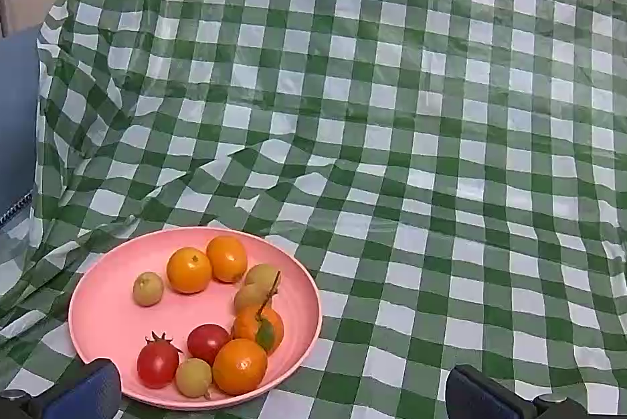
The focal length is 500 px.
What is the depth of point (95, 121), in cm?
56.2
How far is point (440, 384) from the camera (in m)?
0.358
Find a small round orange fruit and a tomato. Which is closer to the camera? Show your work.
Small round orange fruit: pixel (187, 269), depth ≈ 40.7 cm
Tomato: pixel (156, 363), depth ≈ 33.2 cm
Compare the depths: 33.2 < 40.7
Answer: tomato
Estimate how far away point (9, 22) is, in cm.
94.8
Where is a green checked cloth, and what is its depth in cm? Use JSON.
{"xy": [524, 114], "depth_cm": 58.3}
